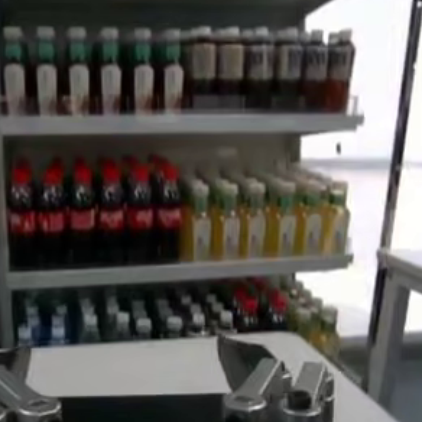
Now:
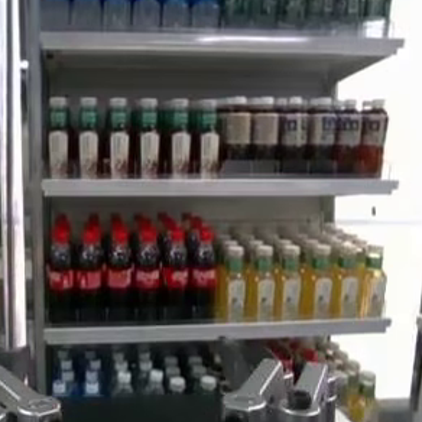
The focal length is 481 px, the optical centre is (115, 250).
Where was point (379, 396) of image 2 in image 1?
[339, 332]
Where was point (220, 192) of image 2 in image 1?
[184, 130]
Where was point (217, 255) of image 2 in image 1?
[182, 194]
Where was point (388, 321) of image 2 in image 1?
[350, 257]
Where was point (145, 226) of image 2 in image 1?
[108, 166]
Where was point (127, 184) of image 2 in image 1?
[89, 121]
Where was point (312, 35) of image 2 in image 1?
out of view
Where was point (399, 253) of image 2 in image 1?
[362, 190]
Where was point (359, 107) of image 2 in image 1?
[325, 39]
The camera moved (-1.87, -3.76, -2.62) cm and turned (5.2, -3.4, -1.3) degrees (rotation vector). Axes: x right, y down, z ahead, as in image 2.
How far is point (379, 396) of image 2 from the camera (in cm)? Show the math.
In image 1: (339, 332)
Lens distortion: small
With the camera's turn undone = (339, 332) rotated by (-5.2, 3.4, 1.3) degrees = (377, 387)
Parallax in y = 387 - 396 = -9 px, too small to triangulate
Depth ~ 182.3 cm
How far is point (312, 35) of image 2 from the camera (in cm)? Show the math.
In image 1: out of view, so can't triangulate
Depth ~ 119.5 cm
